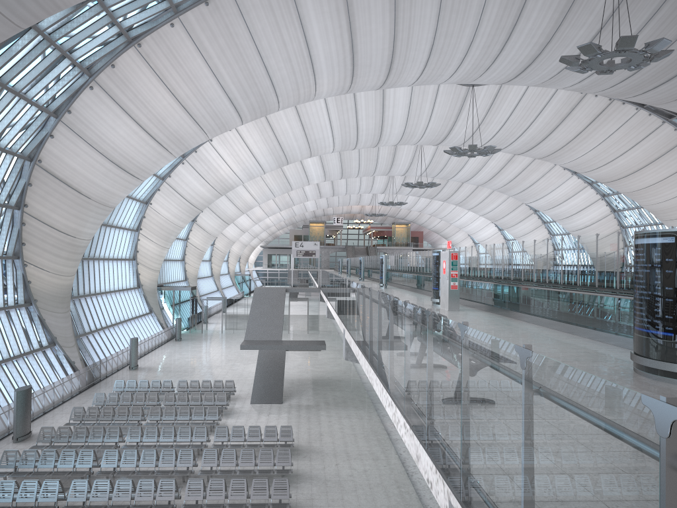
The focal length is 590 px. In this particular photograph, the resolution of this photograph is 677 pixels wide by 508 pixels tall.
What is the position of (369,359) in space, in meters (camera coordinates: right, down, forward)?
(0.43, 1.49, 8.26)

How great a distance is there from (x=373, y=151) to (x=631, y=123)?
25866mm

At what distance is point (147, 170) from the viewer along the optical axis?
30413 mm

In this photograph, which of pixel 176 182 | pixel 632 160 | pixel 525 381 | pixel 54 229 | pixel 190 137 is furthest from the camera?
pixel 632 160

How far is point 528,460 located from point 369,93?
41.8 metres

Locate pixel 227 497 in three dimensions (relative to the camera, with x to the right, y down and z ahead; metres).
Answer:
(-2.86, 6.27, 15.13)

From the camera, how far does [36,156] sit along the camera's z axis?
25232 millimetres

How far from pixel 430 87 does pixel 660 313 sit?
37.4m

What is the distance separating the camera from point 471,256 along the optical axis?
25.1 metres

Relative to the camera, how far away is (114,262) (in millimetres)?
41366

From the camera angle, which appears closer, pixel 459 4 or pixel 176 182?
pixel 459 4

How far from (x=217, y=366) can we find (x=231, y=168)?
55.2 feet

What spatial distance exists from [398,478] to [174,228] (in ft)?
114

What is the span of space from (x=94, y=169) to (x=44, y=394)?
10.3 m

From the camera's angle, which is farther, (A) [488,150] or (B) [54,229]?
(A) [488,150]

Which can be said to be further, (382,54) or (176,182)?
(176,182)

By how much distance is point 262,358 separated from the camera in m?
30.3

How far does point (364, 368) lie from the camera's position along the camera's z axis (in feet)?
29.5

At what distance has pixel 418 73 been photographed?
3137cm

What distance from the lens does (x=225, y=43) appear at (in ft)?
82.7

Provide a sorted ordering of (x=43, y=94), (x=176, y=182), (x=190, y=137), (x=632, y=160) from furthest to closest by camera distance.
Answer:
(x=632, y=160) > (x=176, y=182) > (x=190, y=137) > (x=43, y=94)

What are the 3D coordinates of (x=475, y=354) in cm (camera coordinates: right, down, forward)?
(75, 55, 320)

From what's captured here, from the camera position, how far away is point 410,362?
5.13 metres
